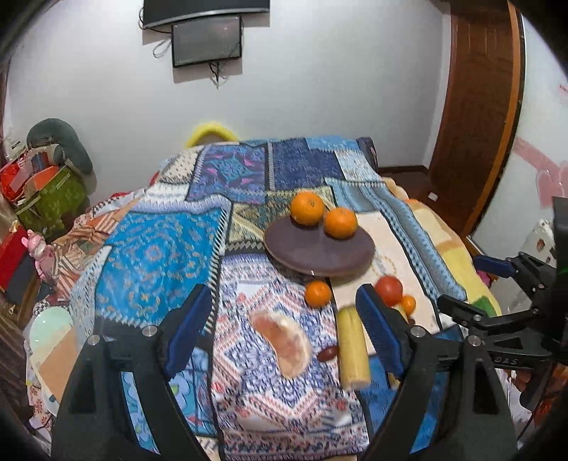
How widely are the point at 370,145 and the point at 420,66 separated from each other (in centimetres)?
100.3

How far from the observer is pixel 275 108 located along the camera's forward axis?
4.115 ft

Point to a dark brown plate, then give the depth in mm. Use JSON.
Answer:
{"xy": [312, 248], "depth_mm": 378}

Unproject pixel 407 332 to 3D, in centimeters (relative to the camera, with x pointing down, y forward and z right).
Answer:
(4.2, 7.0, 4.9)

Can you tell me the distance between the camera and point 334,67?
1.147 meters

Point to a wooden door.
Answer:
(476, 117)

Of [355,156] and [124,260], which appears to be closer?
[124,260]

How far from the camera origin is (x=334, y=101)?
131.5 centimetres

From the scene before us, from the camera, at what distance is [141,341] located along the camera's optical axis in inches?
2.44

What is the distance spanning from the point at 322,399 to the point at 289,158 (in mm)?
594

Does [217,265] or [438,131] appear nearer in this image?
[217,265]

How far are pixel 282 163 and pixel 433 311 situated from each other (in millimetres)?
533

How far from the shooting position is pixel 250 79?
108.5 centimetres

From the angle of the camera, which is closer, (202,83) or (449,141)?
(202,83)

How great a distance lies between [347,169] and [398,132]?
1500 mm

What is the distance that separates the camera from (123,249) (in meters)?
0.305

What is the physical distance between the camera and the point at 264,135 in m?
1.357

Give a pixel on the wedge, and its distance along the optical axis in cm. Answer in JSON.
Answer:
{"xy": [284, 342], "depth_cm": 23.6}

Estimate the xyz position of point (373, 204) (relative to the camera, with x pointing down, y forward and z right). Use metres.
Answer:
(-0.057, 0.487, 0.210)

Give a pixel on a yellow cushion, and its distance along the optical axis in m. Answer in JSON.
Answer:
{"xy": [211, 131], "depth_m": 1.196}

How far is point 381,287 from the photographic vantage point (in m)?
0.277
